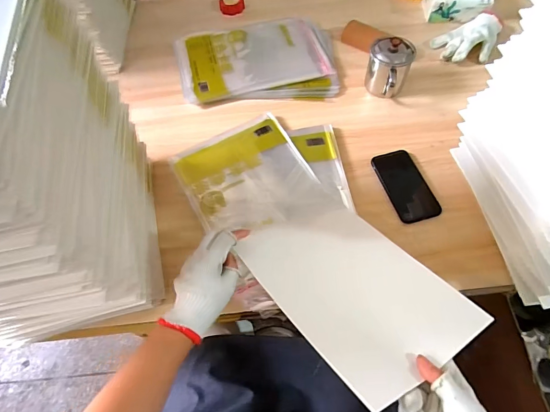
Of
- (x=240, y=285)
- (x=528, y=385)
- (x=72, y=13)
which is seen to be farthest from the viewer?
(x=528, y=385)

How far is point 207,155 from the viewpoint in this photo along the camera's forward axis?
694 mm

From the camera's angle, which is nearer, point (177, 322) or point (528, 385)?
point (177, 322)

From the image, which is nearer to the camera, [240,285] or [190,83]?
[240,285]

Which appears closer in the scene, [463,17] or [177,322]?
[177,322]

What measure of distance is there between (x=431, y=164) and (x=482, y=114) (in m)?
0.152

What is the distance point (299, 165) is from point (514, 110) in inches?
13.50

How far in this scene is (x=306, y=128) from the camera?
721 millimetres

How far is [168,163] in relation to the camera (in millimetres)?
698

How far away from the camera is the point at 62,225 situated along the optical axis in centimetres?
27.0

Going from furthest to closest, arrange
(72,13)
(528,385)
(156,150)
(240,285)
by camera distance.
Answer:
(528,385) > (156,150) > (240,285) > (72,13)

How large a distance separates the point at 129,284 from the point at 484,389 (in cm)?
85.0

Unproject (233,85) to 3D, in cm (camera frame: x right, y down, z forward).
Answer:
(-9.2, -26.9, 78.0)

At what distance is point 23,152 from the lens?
0.789ft

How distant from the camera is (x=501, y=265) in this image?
56.0 cm

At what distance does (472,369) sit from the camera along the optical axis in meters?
0.855

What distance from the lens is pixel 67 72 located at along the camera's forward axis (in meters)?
0.340

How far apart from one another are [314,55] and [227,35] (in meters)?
0.222

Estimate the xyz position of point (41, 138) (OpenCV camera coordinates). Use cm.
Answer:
(-17.8, -5.1, 26.6)

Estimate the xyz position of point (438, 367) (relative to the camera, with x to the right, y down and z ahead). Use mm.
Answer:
(180, 178, 388)

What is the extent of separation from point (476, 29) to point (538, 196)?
0.541 metres

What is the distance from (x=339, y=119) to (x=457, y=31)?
1.266 feet

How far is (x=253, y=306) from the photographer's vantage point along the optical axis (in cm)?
55.5
